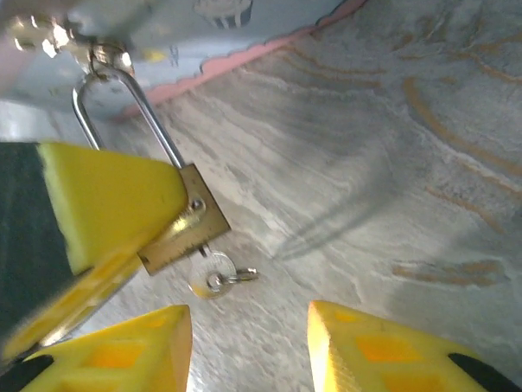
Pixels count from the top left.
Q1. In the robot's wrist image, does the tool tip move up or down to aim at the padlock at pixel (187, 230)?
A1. up

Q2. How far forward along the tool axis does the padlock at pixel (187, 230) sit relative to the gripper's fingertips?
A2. 2.0 cm

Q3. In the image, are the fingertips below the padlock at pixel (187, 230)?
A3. yes

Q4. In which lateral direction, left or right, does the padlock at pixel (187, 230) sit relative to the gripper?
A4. left

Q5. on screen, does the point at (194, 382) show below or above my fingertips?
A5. below

